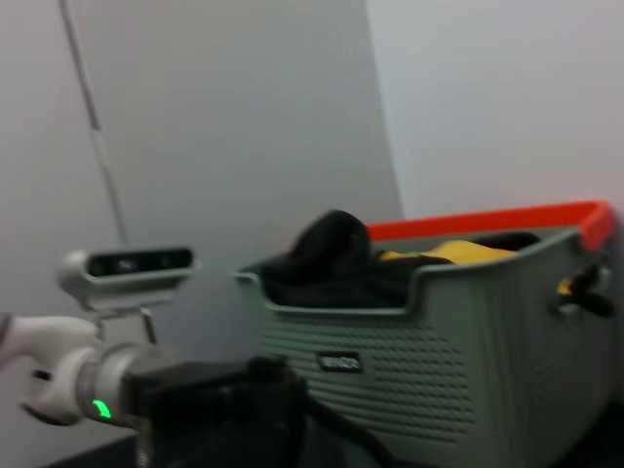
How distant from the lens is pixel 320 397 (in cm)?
59.2

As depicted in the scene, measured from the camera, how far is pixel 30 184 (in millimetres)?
704

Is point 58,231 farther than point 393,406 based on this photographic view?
Yes

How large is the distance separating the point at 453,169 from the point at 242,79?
31.0 cm

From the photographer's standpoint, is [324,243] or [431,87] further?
[431,87]

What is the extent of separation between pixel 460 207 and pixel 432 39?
226 millimetres

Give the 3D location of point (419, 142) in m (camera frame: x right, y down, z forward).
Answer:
(0.145, -0.133, 0.845)

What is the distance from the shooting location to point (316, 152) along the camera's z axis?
2.752 feet

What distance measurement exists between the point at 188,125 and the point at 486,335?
0.48 metres

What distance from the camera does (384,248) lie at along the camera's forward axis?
0.81 meters

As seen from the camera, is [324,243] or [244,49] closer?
[324,243]

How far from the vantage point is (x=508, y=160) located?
73.4 cm

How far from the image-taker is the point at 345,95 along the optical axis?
2.799 ft

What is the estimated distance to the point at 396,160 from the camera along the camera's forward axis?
886 mm

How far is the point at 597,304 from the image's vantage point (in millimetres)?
528

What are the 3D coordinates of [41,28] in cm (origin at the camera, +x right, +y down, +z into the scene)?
(-32.6, -24.4, 70.1)

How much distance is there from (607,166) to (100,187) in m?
0.58

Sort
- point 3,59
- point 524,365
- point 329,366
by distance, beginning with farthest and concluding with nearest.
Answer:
1. point 3,59
2. point 329,366
3. point 524,365

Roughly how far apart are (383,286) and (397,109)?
1.368 feet

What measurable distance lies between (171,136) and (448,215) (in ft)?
1.23

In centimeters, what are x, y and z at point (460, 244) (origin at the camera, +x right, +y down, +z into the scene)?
(16.0, 1.0, 66.5)

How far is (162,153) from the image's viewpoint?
0.76m

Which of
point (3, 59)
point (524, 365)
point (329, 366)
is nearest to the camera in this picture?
point (524, 365)
